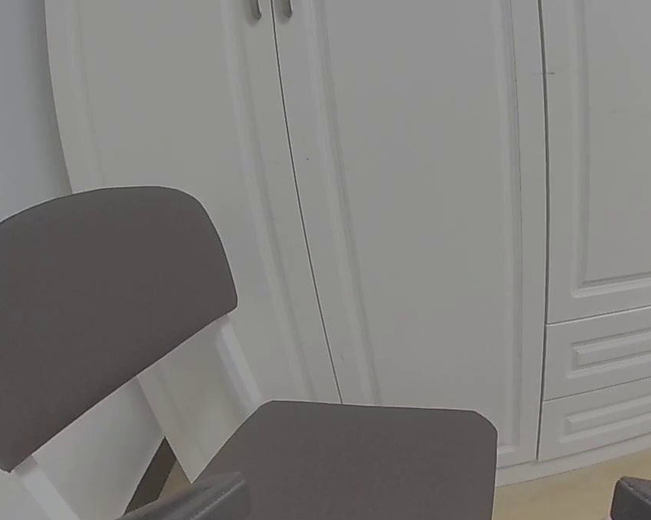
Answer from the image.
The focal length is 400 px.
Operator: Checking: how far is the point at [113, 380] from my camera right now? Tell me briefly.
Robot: Somewhere near 41.4cm.
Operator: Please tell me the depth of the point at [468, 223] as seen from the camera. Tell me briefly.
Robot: Depth: 61.3cm.
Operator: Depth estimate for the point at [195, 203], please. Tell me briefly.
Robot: 57.0cm.
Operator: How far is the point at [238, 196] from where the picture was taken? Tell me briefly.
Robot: 64.0cm from the camera.
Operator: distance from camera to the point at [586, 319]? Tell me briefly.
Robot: Somewhere near 64.2cm.
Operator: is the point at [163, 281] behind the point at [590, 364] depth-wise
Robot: No
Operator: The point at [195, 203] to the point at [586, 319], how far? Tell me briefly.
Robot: ~69.8cm
